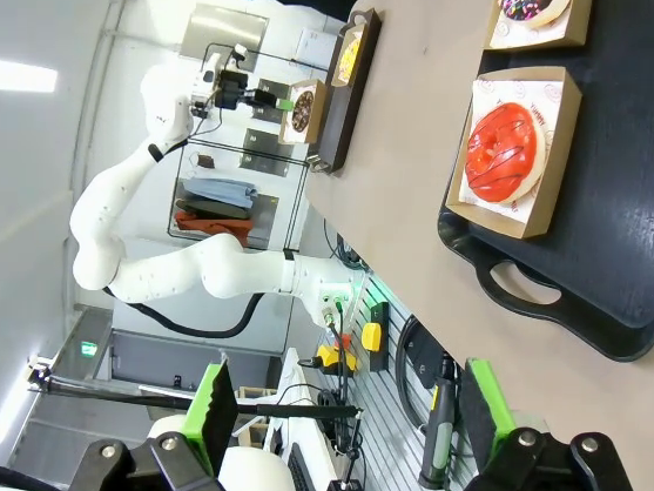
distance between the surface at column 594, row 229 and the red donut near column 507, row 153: 100 mm
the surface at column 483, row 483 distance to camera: 75 mm
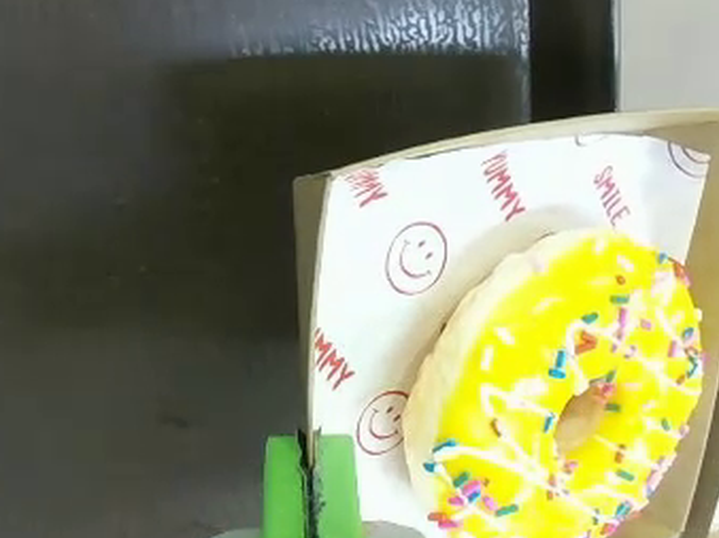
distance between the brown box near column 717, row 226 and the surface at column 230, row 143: 146 mm
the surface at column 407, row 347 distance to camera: 171 mm
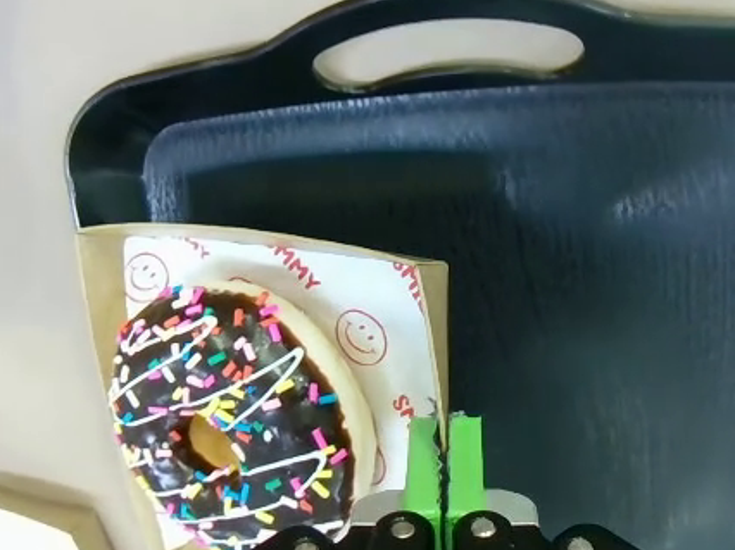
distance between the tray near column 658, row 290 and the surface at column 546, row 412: 63 mm
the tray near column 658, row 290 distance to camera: 201 mm
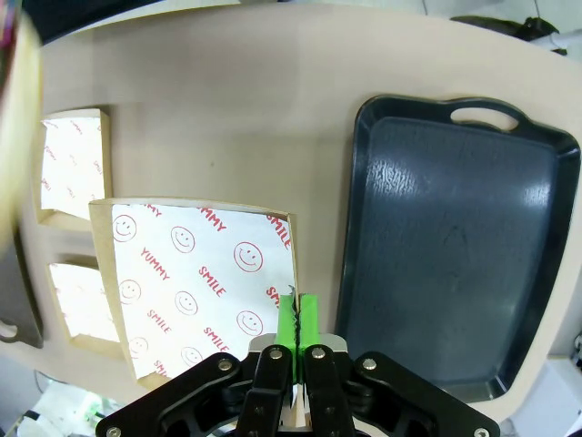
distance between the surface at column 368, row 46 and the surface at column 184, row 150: 222 mm
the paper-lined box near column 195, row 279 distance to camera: 159 mm
